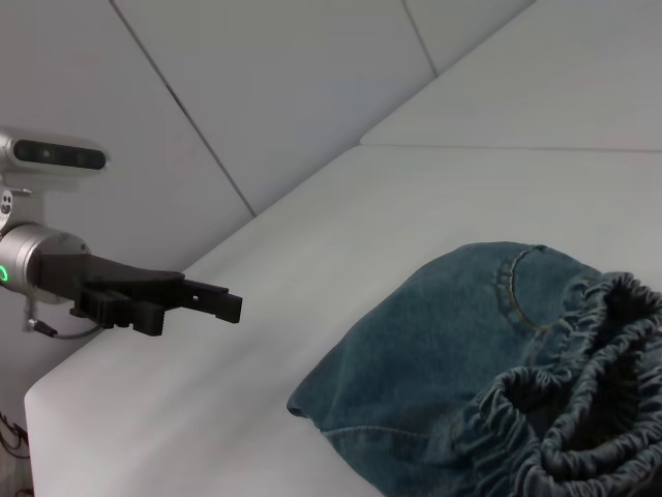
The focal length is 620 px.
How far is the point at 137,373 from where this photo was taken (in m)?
0.696

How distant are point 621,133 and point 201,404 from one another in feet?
1.496

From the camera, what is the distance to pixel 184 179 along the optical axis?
0.881 metres

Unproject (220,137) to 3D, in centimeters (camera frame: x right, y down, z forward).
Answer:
(-16.6, -16.1, 89.3)

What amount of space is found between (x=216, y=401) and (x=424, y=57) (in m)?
0.694

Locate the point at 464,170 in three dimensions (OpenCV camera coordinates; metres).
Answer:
(0.140, -0.088, 0.690)

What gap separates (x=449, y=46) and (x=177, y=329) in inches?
25.55

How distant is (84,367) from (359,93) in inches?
22.07

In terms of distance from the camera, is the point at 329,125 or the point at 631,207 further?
the point at 329,125

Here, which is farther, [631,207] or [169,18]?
[169,18]

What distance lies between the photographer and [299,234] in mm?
790

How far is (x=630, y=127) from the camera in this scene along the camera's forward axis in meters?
0.579

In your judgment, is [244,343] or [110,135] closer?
[244,343]

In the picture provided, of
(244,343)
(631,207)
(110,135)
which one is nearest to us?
(631,207)

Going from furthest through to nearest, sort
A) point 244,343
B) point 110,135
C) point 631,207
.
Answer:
point 110,135
point 244,343
point 631,207

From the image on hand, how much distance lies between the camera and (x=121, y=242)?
0.862 m

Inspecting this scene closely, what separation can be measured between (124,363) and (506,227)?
0.463 meters

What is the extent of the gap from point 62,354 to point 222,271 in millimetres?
261

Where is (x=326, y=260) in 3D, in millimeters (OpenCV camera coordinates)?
(-12, 11, 684)

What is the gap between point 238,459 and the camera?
475mm

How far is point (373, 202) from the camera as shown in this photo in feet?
2.461

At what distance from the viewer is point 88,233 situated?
0.837 metres

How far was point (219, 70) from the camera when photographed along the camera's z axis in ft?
2.864
